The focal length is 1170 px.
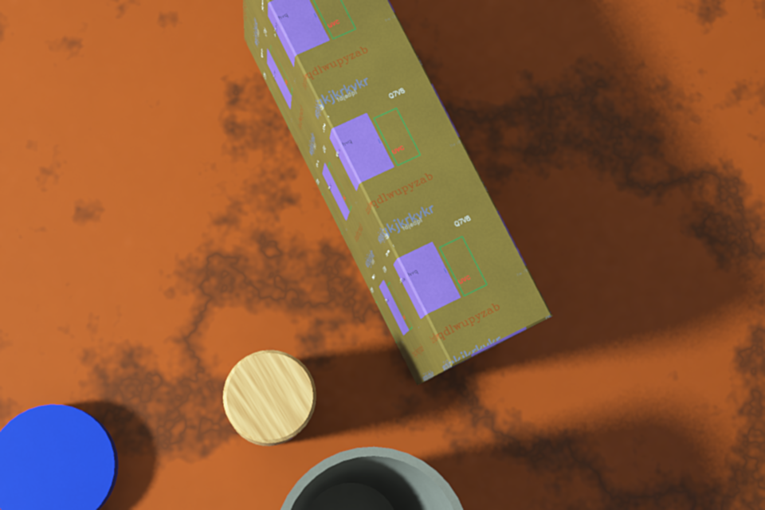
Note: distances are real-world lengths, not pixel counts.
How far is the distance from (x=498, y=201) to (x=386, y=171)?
11.1cm

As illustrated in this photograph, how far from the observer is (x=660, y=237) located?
521 millimetres

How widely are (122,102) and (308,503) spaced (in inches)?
7.48

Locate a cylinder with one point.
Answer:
(269, 397)

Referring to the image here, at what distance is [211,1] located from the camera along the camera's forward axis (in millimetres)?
519

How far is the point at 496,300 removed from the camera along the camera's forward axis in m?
0.413

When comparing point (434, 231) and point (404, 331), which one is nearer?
point (434, 231)

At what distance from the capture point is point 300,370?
1.427 feet

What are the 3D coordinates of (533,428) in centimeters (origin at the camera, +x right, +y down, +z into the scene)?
(6.5, 7.4, 49.9)

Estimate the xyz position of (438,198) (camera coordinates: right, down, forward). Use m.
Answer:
(0.020, -0.020, 0.417)

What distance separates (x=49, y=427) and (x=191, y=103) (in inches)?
5.92

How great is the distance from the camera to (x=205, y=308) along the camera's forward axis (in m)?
0.494

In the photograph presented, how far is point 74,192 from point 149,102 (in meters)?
0.051

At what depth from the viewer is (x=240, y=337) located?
1.620ft

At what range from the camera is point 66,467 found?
464mm

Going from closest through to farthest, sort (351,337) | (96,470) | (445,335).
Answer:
1. (445,335)
2. (96,470)
3. (351,337)

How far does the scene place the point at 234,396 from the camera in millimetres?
431
